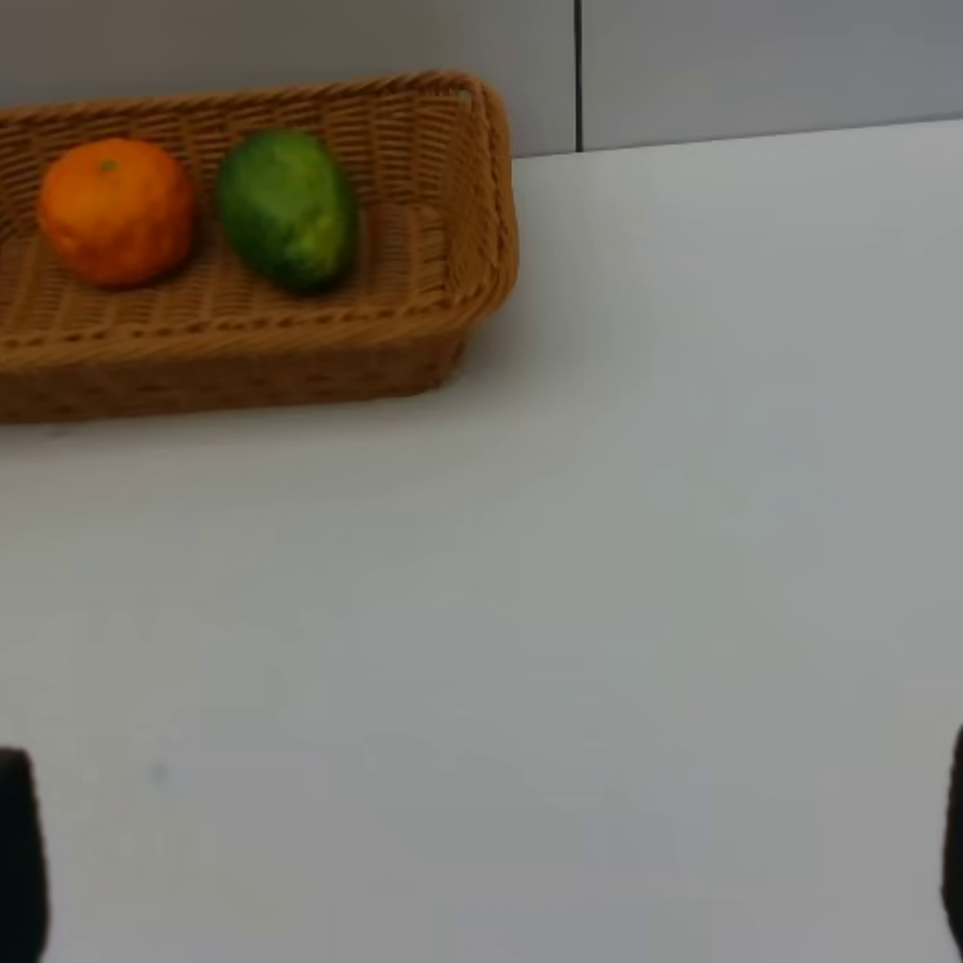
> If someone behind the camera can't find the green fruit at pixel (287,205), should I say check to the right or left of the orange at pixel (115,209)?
Right.
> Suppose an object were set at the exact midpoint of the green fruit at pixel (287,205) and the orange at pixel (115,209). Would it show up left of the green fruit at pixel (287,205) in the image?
Yes.
